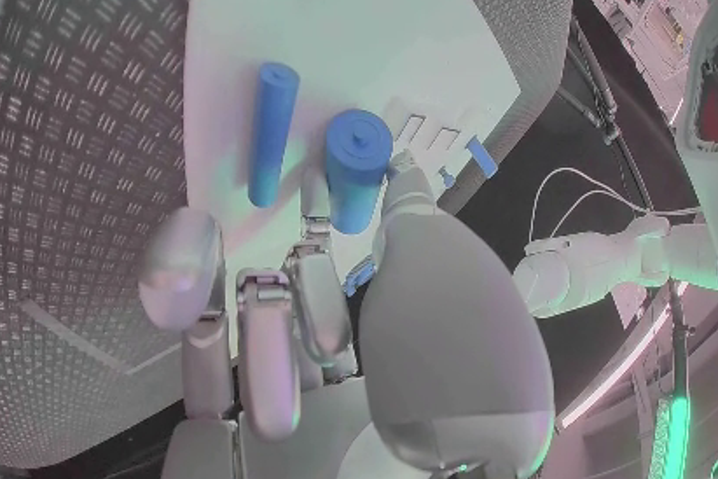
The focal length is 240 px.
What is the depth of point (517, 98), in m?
0.284
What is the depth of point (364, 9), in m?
0.075
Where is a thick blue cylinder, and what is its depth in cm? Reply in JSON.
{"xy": [359, 168], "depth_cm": 10.9}
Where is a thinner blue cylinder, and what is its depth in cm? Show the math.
Position in the image: (273, 133)
Opposite edges: (256, 205), (281, 64)
Apparent size = √((281 − 256)² + (205 − 64)²) = 143 px
Physical size ≈ 4.8 cm
Depth = focal length × physical size / apparent size = 240 × 4.8 / 143 = 8.1 cm
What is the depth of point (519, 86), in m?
0.251
